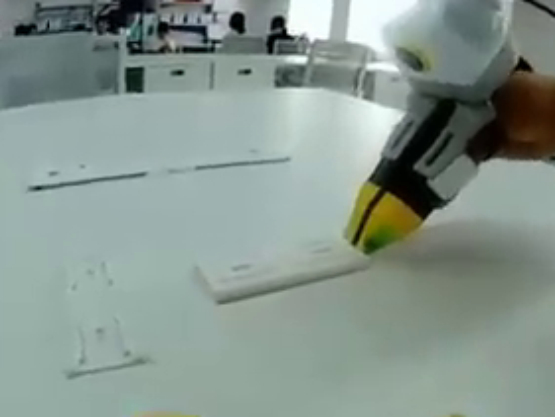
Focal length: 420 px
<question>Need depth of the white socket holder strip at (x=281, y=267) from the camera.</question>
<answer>Around 25.2 centimeters.</answer>
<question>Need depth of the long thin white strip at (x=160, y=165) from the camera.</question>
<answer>Around 42.3 centimeters.</answer>
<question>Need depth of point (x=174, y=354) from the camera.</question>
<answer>Around 17.9 centimeters.</answer>
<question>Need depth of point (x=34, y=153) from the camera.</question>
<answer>Around 45.5 centimeters.</answer>
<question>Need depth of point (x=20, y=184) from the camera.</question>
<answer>Around 35.8 centimeters.</answer>
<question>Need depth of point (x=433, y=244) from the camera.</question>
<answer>Around 29.7 centimeters.</answer>
